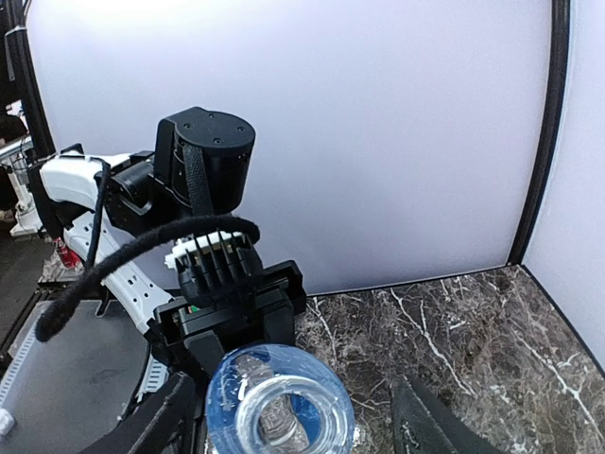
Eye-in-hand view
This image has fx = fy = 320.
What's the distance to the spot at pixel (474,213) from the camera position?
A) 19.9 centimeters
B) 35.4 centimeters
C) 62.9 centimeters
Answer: C
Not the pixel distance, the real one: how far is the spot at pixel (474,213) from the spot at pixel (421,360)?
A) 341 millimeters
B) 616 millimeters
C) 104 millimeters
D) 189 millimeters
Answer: A
